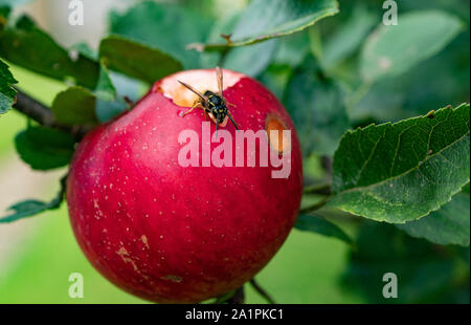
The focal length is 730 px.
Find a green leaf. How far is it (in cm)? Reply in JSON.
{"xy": [407, 43], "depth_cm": 31.6}
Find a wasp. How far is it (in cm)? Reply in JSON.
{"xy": [214, 104], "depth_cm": 19.4}
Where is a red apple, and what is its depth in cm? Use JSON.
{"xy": [180, 201], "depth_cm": 19.2}
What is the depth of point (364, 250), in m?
0.37
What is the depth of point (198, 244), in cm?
19.6
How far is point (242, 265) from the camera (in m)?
0.20
